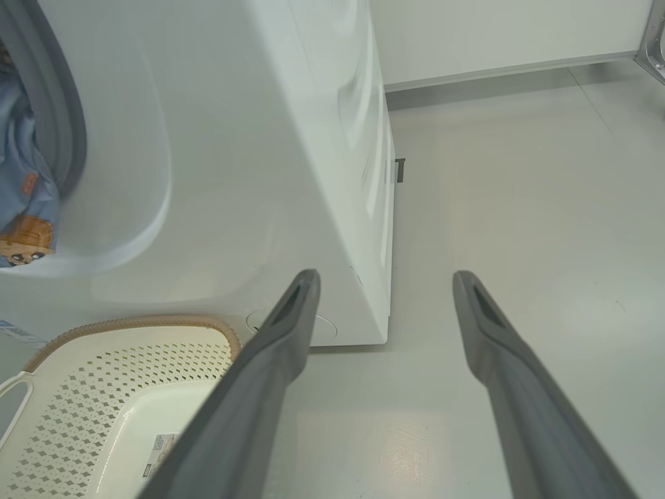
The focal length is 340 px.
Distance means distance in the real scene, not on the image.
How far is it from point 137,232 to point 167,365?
230 millimetres

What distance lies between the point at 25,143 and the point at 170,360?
0.297 meters

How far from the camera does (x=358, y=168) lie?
34.4cm

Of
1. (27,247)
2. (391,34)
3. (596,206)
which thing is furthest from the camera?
(391,34)

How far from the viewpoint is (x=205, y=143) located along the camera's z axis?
8.62 inches

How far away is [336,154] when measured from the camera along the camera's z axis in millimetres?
268

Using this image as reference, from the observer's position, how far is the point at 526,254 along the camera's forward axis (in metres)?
0.483

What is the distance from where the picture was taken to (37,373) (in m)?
0.418

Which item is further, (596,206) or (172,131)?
(596,206)

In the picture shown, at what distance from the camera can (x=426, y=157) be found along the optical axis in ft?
2.260

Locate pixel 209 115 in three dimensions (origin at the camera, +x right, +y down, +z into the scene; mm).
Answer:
(-70, -77, 203)

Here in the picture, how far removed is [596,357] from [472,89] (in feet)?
2.269

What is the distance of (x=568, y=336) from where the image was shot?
0.393 m

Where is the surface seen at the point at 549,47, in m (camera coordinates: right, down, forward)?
(0.453, -0.426, 0.657)

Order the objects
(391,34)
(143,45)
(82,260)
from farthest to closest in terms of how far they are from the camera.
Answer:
(391,34) → (82,260) → (143,45)

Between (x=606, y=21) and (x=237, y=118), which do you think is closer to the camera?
(x=237, y=118)

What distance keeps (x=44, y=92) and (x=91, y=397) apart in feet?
1.307

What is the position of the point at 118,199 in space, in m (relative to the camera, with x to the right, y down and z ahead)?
(-0.173, -0.041, 0.294)

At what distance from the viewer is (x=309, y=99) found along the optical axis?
8.62 inches

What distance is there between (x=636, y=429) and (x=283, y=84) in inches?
18.05

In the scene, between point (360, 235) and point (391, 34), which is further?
point (391, 34)

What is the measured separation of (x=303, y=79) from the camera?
0.692ft

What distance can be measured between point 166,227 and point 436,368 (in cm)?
33.6
